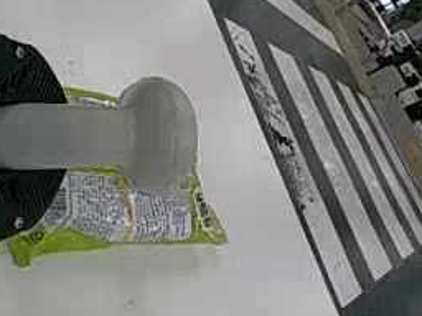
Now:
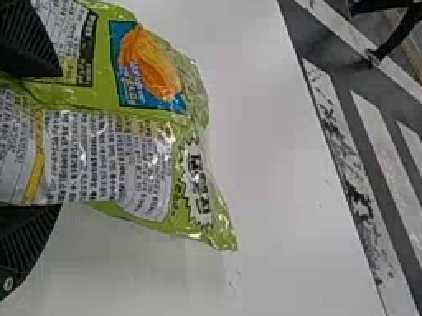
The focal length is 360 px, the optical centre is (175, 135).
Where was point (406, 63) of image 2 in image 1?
[313, 9]
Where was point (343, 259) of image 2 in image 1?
[278, 208]
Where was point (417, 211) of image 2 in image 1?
[329, 143]
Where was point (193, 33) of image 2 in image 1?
[167, 71]
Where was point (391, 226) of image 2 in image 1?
[309, 160]
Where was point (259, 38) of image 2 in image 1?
[207, 57]
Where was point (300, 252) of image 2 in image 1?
[254, 210]
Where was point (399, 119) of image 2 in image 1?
[310, 63]
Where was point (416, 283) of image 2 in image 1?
[330, 203]
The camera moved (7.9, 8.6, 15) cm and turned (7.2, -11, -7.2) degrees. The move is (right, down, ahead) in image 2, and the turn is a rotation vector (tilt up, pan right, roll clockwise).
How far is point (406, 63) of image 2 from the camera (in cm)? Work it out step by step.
Match in image 1: (313, 9)
Lens distortion: small
Without the rotation = (313, 9) rotated by (-7.2, 11, 7.2) degrees = (407, 72)
Shift in y = 72 - 63 = 9 px, too small to triangulate
Depth: about 558.5 cm
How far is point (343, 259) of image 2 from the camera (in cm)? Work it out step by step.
Match in image 1: (278, 208)
Lens distortion: small
Without the rotation = (278, 208) rotated by (-7.2, 11, 7.2) degrees = (349, 283)
Shift in y = 283 - 259 = 24 px
Pixels from centre = 283 - 135 = 148 px
Depth = (focal length * move down - pixels from centre * move ahead) / shift = (360 * 8.6 - 148 * 15) / 24 = (3096 - 2220) / 24 = 876 / 24 = 36.5 cm
